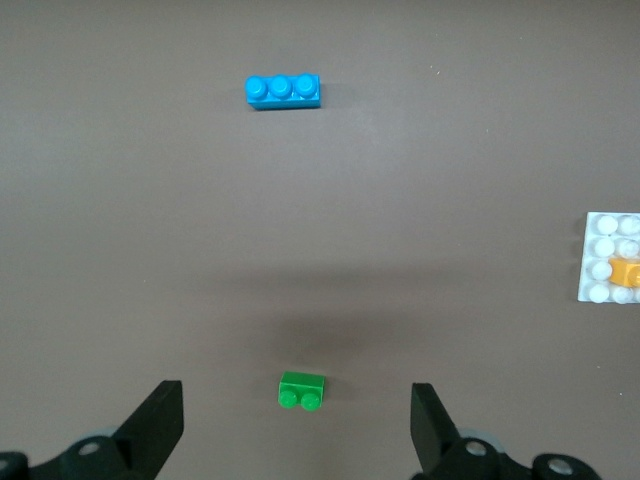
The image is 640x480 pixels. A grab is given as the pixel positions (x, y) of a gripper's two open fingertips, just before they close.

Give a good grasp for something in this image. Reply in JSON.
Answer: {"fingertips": [[284, 70], [285, 115]]}

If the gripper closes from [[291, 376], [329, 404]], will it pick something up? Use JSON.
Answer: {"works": false, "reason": "slips"}

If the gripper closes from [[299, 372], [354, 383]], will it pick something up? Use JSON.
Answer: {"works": false, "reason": "slips"}

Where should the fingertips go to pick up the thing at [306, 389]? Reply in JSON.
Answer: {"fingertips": [[273, 388], [331, 387]]}

